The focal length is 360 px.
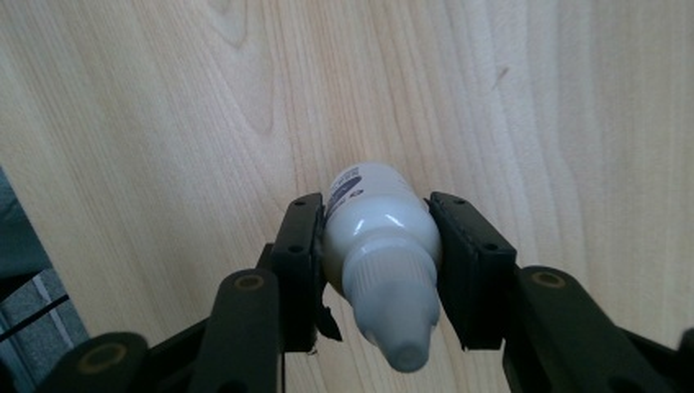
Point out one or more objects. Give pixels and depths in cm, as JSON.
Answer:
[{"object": "small white dropper bottle", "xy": [377, 246], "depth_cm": 7.3}]

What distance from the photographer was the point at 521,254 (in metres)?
0.168

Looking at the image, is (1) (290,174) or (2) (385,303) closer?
(2) (385,303)

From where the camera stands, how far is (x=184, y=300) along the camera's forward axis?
0.172m

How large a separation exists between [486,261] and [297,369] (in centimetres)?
14.6

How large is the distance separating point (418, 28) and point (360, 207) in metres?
0.096

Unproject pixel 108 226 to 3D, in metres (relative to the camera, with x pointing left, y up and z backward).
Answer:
(0.109, -0.014, -0.162)

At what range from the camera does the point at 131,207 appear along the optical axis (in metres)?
0.160

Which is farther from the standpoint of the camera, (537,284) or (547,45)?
(547,45)

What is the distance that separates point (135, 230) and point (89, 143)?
0.138 ft

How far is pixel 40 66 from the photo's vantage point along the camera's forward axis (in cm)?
14.5

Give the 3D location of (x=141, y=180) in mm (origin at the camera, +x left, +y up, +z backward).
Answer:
(91, 7, -157)

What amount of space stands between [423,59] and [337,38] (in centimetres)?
3.6

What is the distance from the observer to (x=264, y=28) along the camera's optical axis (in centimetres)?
14.2

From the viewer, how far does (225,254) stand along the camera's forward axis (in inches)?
6.58

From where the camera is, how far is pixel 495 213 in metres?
0.163

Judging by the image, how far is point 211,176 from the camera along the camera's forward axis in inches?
6.20

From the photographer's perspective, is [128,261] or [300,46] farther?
[128,261]
